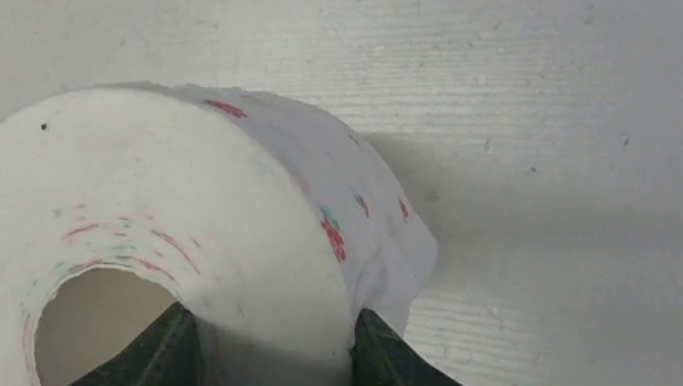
Which object, the spot at pixel [5, 92] or the spot at pixel [350, 29], has more distance to the camera?
(1) the spot at pixel [350, 29]
(2) the spot at pixel [5, 92]
=> (2) the spot at pixel [5, 92]
In the actual world, the spot at pixel [350, 29] is how far from the spot at pixel [291, 89]?
(1) 2 cm
(2) 4 cm
=> (2) 4 cm
Find the depth of the spot at pixel [590, 321].
(1) 59 cm
(2) 121 cm
(3) 29 cm
=> (3) 29 cm
Between the spot at pixel [358, 244] and the spot at pixel [291, 89], which is further from where the shot was taken?
(1) the spot at pixel [291, 89]
(2) the spot at pixel [358, 244]
=> (1) the spot at pixel [291, 89]
What is the distance between the camera and the spot at pixel [318, 316]?
(1) 12 cm
(2) 8 cm
=> (1) 12 cm
How far does the spot at pixel [590, 321] sit from the spot at pixel [358, 244]?
(1) 9 cm
(2) 19 cm
=> (2) 19 cm
How far back from the lens is the spot at pixel [148, 208]?
(1) 13 cm
(2) 86 cm
(3) 46 cm
(4) 24 cm
=> (1) 13 cm
Could you tell me how far apart the spot at pixel [5, 92] and the spot at pixel [148, 208] really are?
(1) 29 cm
(2) 42 cm
(3) 61 cm
=> (1) 29 cm
